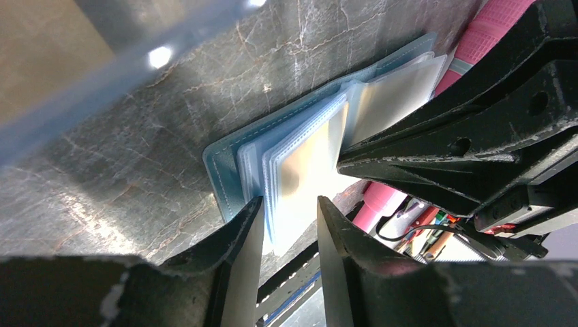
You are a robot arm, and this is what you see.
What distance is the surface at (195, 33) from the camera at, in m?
About 0.086 m
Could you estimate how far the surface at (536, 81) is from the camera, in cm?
About 9.5 cm
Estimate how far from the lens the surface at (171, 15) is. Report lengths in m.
About 0.079 m
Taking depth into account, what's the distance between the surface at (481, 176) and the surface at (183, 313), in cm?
About 15.4 cm
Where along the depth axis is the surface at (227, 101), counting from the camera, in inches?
About 4.3 in
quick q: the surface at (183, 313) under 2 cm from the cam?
No
